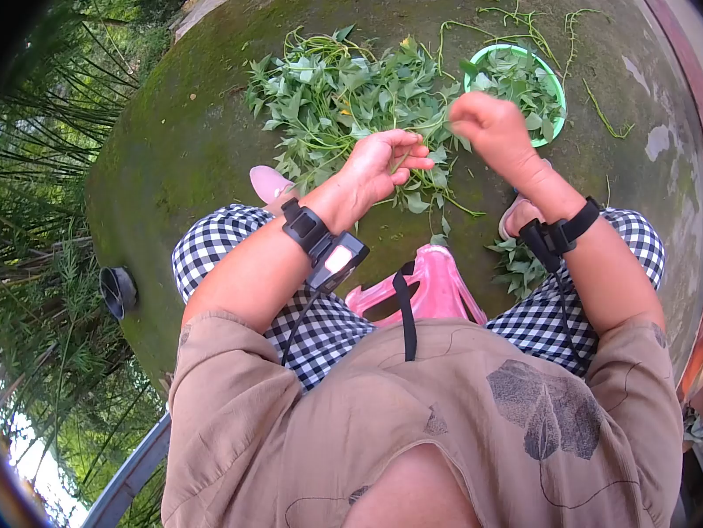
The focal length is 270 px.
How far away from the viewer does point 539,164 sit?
229 millimetres

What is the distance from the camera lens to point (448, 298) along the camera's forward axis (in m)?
0.52

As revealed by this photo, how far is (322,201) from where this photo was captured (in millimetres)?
290

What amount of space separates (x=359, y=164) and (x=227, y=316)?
221mm

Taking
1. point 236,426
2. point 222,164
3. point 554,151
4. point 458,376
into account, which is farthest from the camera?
point 222,164

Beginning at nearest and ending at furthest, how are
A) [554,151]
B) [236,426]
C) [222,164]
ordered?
[236,426] < [554,151] < [222,164]

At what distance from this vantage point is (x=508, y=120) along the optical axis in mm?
220

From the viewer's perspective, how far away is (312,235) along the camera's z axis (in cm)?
28.2

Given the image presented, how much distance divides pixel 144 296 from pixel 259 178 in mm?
1050

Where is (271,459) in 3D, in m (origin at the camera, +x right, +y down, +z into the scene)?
(-0.059, 0.137, 0.149)

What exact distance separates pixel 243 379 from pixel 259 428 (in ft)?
0.17

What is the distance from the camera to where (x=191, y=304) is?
25.4cm

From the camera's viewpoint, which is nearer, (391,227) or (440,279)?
(440,279)

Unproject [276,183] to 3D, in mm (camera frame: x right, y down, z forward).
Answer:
(-209, -222, 709)

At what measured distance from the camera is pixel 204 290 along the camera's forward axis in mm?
254

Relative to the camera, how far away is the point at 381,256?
2.511 feet

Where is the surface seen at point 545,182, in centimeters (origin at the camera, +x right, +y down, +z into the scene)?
(20.2, -8.8, 22.3)

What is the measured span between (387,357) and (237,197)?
766 mm

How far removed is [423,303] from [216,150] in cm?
81.1

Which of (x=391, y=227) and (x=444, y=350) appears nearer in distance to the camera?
(x=444, y=350)

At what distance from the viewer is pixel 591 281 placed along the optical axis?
0.21 meters

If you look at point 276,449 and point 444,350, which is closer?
point 276,449

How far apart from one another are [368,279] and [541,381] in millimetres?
616
